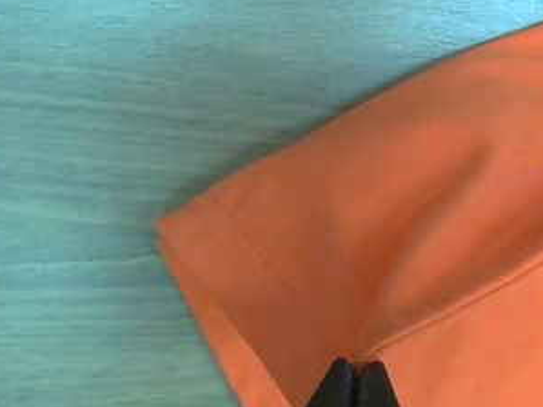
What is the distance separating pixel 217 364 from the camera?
0.777ft

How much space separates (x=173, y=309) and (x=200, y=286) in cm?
1.2

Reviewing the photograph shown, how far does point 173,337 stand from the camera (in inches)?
9.16

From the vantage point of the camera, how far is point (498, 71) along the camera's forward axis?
22.4 centimetres

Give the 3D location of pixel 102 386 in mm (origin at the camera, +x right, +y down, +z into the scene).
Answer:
(-53, 59, 234)

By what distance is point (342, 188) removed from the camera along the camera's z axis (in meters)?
0.222

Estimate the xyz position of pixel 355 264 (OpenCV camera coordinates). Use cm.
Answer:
(2.7, 1.9, 22.5)

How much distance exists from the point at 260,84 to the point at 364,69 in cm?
3.2

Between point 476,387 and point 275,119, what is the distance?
0.119 metres

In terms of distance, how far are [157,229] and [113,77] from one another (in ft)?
0.148

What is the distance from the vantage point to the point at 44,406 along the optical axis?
0.232m

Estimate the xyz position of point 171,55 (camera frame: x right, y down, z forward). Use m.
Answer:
(-0.027, -0.041, 0.215)

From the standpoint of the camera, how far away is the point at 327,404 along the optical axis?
11.2 cm

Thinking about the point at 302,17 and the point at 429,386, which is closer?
the point at 302,17

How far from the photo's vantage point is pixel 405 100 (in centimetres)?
22.2

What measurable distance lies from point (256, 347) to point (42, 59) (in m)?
0.102

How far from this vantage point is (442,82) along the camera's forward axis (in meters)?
0.222

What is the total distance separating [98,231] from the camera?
0.223 metres

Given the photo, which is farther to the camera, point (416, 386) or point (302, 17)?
point (416, 386)

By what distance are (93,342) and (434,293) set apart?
11.0 cm

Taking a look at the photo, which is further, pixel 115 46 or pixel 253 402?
pixel 253 402
